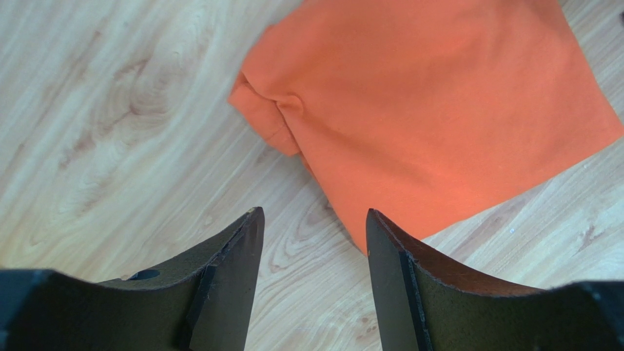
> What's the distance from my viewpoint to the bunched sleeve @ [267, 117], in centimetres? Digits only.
24.0
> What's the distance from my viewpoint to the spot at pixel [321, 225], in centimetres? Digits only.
27.0
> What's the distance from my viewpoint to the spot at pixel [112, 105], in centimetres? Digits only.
26.5
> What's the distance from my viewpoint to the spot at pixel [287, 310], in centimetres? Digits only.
28.8
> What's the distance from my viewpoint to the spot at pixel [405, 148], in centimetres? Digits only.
20.9
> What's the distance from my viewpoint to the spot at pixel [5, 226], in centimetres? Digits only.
29.5
